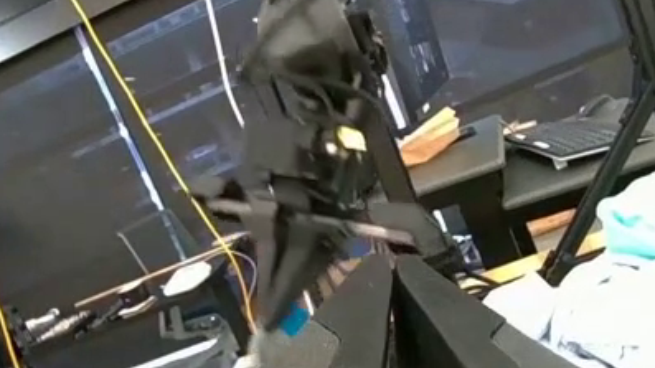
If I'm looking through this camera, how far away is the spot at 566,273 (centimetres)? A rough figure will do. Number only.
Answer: 73
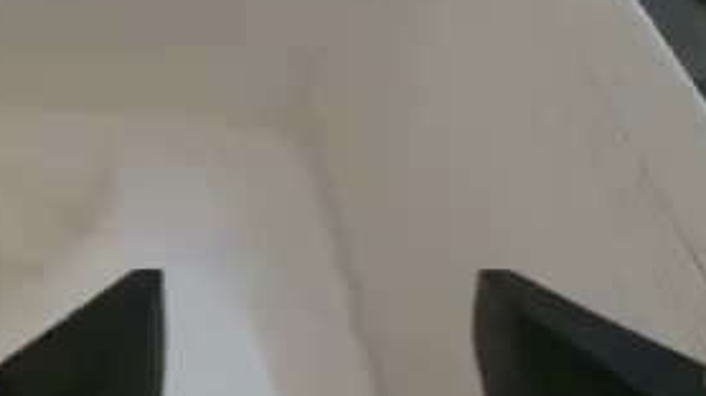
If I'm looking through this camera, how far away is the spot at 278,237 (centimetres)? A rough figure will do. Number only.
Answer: 44
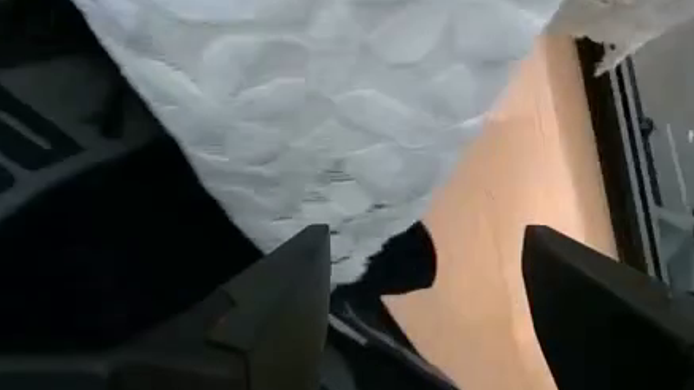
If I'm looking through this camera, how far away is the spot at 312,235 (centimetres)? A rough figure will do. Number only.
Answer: 10
